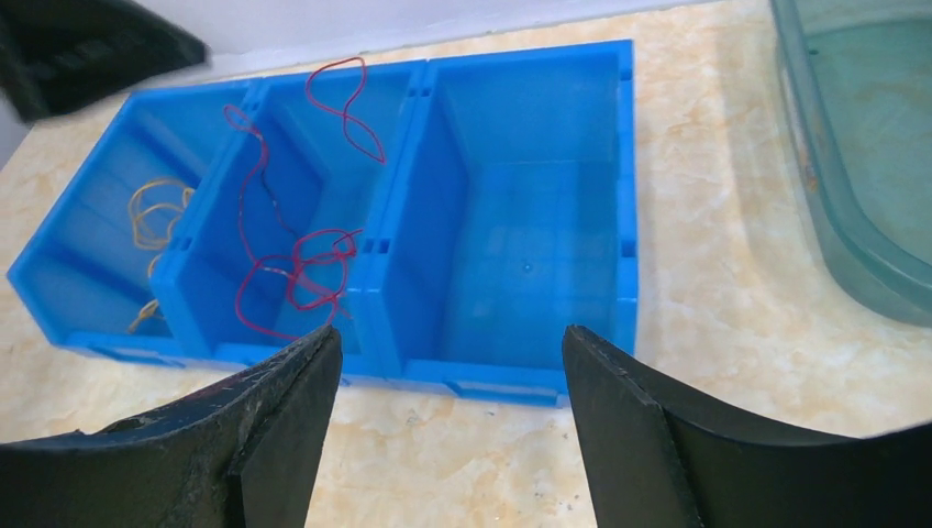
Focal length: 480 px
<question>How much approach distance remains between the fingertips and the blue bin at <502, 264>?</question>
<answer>6.8 in along the approach axis.</answer>
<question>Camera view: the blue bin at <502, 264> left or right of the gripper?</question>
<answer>Hmm, right.</answer>
